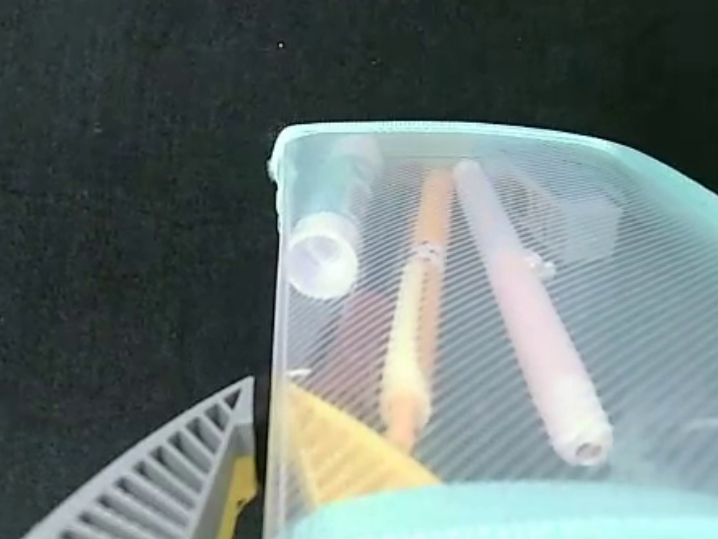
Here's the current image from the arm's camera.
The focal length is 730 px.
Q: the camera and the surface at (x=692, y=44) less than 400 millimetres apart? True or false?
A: true
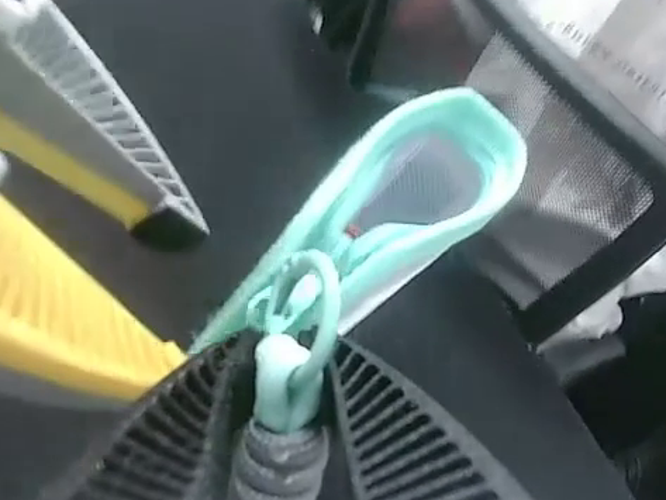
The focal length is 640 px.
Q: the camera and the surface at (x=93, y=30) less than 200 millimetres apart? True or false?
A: false
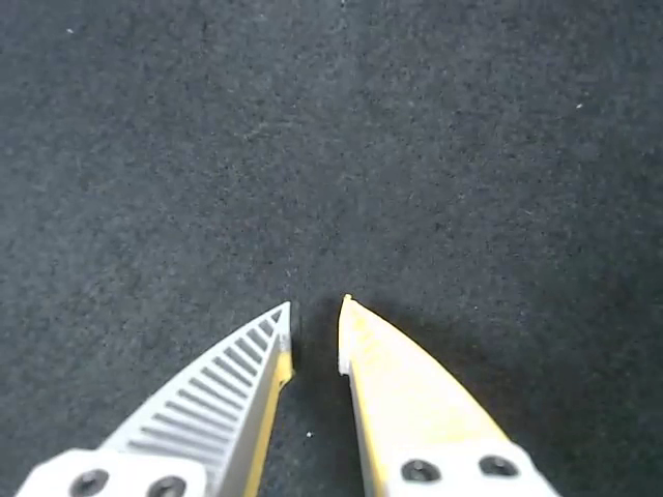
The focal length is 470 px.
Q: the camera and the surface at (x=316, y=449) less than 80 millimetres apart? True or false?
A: false
